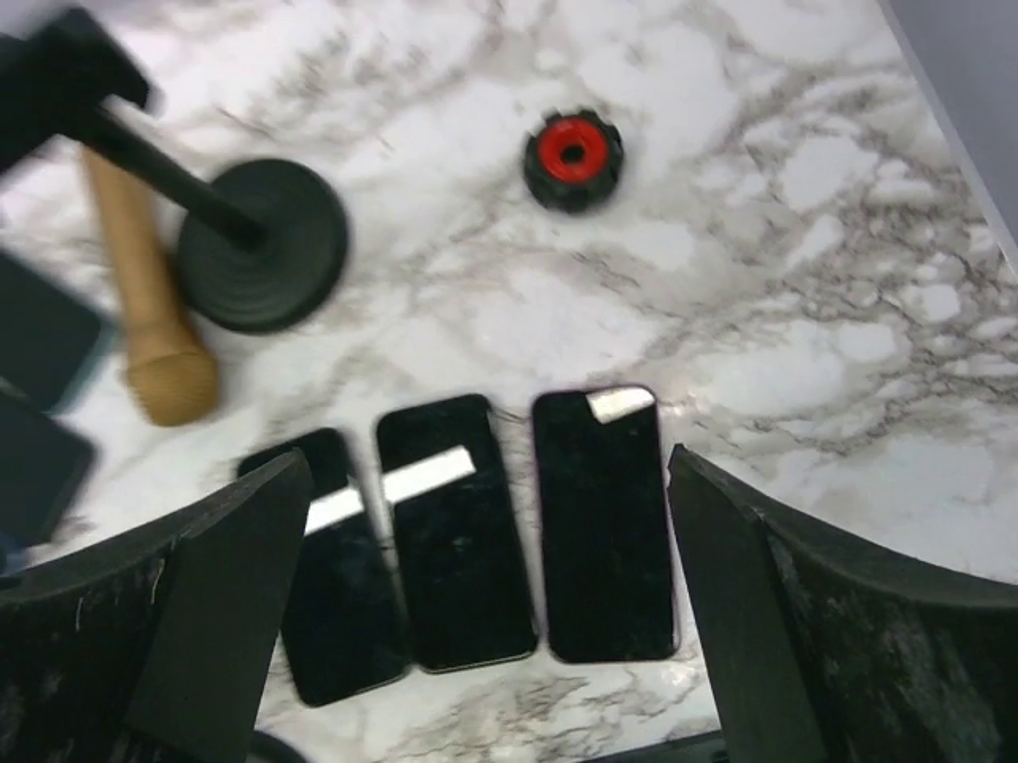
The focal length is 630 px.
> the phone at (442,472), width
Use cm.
6.8
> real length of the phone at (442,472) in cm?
14.5
